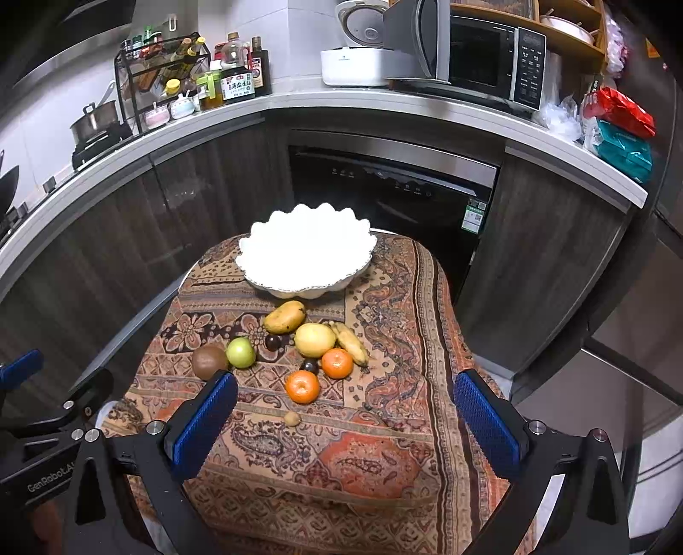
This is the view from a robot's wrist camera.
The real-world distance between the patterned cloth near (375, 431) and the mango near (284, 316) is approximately 235 mm.
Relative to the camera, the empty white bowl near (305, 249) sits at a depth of 594 mm.
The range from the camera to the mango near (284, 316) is 436 mm.
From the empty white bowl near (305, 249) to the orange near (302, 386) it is 340 mm.
